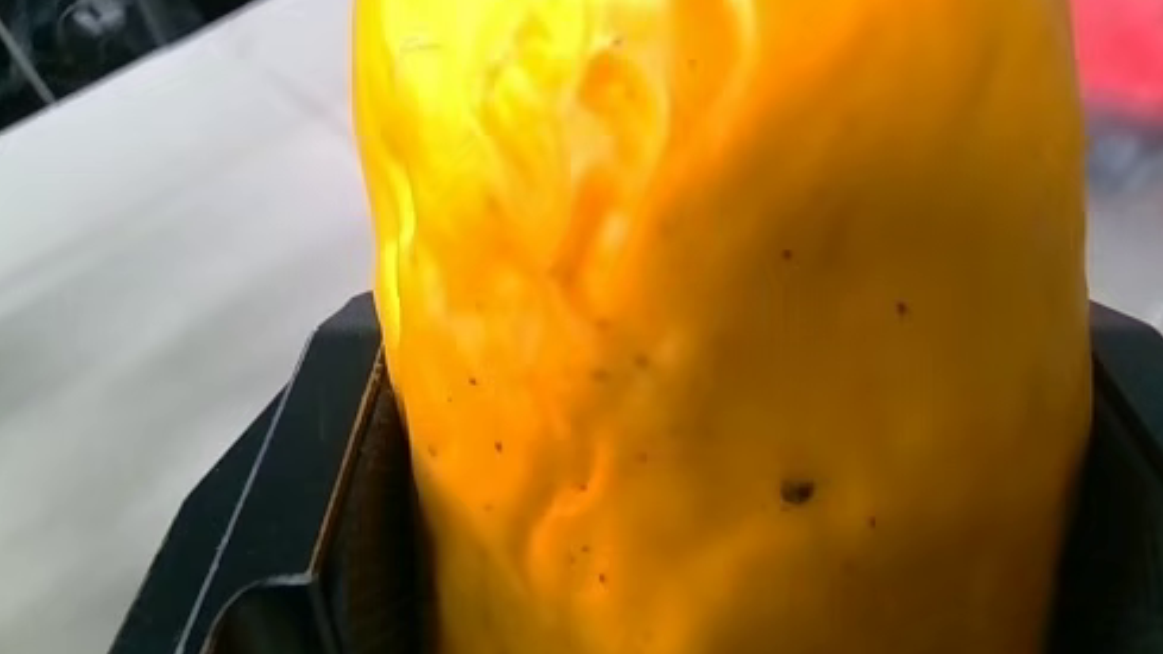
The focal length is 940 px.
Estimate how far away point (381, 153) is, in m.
0.064
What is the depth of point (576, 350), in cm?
5.6
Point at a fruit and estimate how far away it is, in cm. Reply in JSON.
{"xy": [717, 93], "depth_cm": 5.4}
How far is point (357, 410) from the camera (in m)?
0.067
